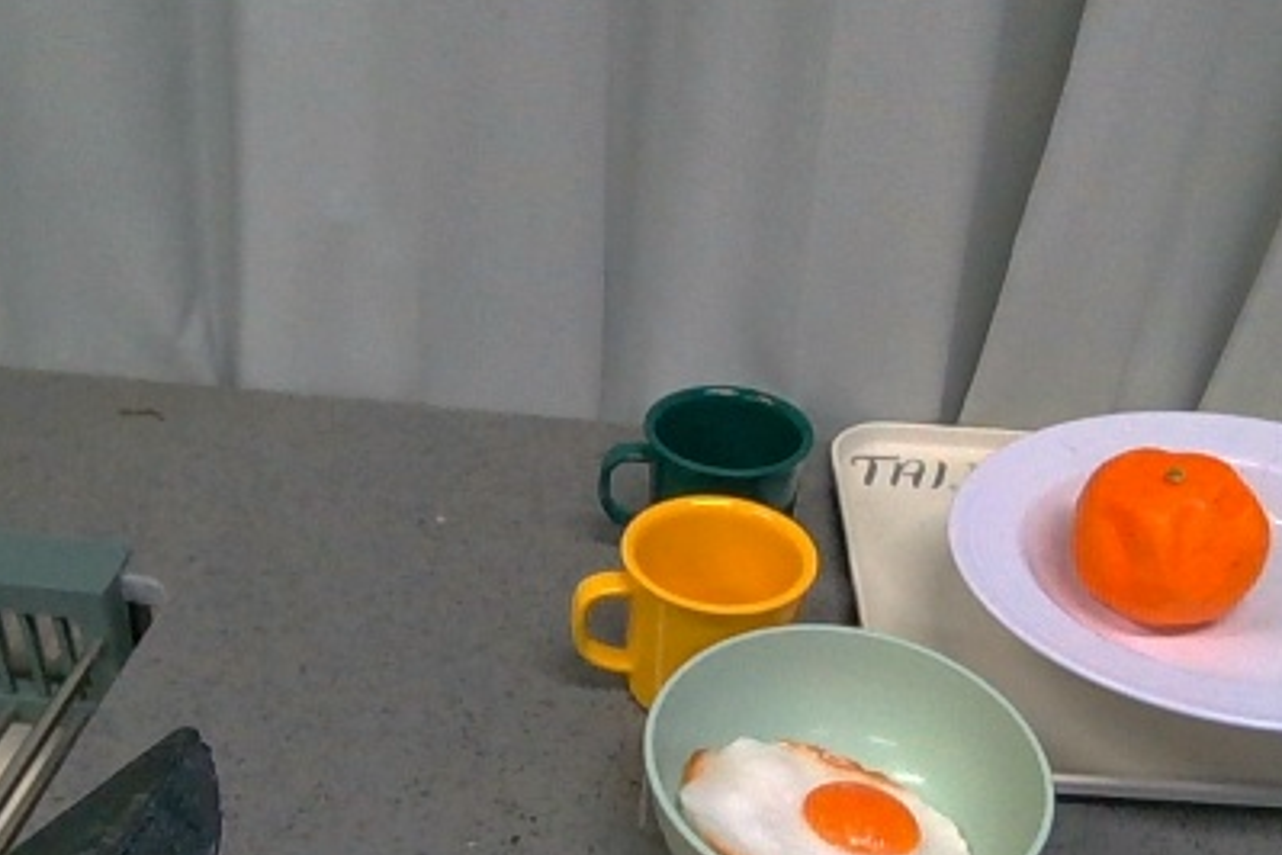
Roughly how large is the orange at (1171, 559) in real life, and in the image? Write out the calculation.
Physical size ≈ 7.0 cm
Edges: (1171, 454), (1171, 628)
Apparent size = 628 − 454 = 174 px
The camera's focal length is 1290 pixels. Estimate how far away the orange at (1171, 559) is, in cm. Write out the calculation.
Distance from the camera = focal length × physical size / apparent size = 1290 × 7.0 / 174 = 51.9 cm
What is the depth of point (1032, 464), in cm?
57.5
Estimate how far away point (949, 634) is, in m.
0.572
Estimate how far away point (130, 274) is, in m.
0.699
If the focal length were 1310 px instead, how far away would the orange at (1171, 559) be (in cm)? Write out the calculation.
Distance from the camera = focal length × physical size / apparent size = 1310 × 7.0 / 174 = 52.7 cm
